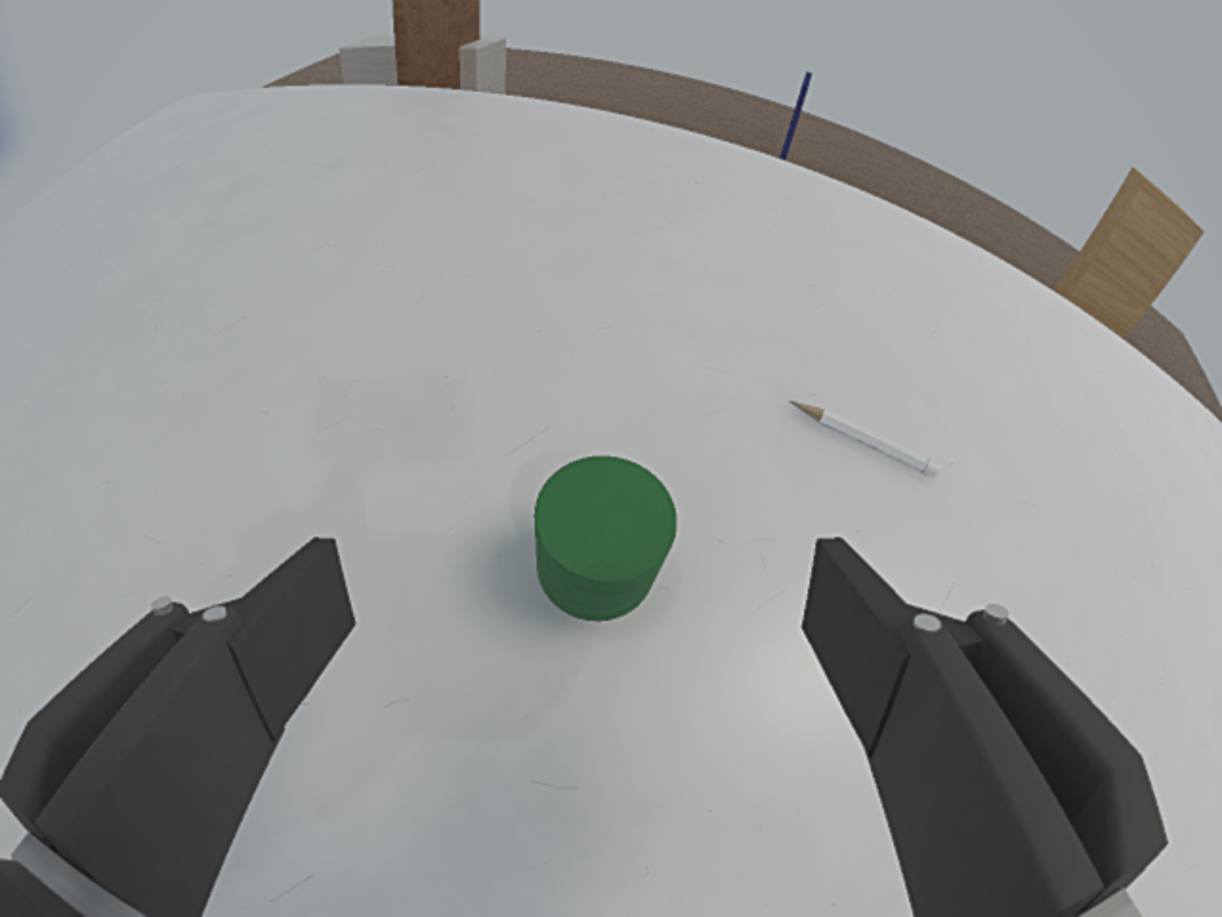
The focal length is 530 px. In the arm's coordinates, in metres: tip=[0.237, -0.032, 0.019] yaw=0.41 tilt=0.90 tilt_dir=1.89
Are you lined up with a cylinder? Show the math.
Cylinder: pixel (602, 535)
Where the gripper would land if lowered straight down: (561, 671)
Offset right in the image: about 0.011 m
Offset up in the image: about 0.036 m
Image right, in the arm's axes = (cos(yaw), sin(yaw)) = (cos(0.41), sin(0.41)) = (0.917, 0.399)
Image up, in the arm's axes = (-sin(yaw), cos(yaw)) = (-0.399, 0.917)
Move = offset right * image right + offset up * image up = 0.011 * (0.917, 0.399) + 0.036 * (-0.399, 0.917) = (-0.004, 0.037) m
Target = tip + move = (0.237, -0.032) + (-0.004, 0.037) = (0.233, 0.005) m
Distance to move = sqrt((-0.004)^2 + 0.037^2) = 0.037 m
Lined up (within 0.02 m)? 0.037 >= 0.02, so no
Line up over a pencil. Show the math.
Pencil: pixel (871, 438)
Where the gripper would land if lowered straight down: (561, 671)
Offset right in the image: about 0.157 m
Offset up in the image: about 0.114 m
Image right, in the arm's axes = (cos(yaw), sin(yaw)) = (cos(0.41), sin(0.41)) = (0.917, 0.399)
Image up, in the arm's axes = (-sin(yaw), cos(yaw)) = (-0.399, 0.917)
Move = offset right * image right + offset up * image up = 0.157 * (0.917, 0.399) + 0.114 * (-0.399, 0.917) = (0.098, 0.167) m
Target = tip + move = (0.237, -0.032) + (0.098, 0.167) = (0.335, 0.135) m
Distance to move = sqrt(0.098^2 + 0.167^2) = 0.194 m
Lined up to begin with (within 0.02 m)? 0.194 >= 0.02, so no
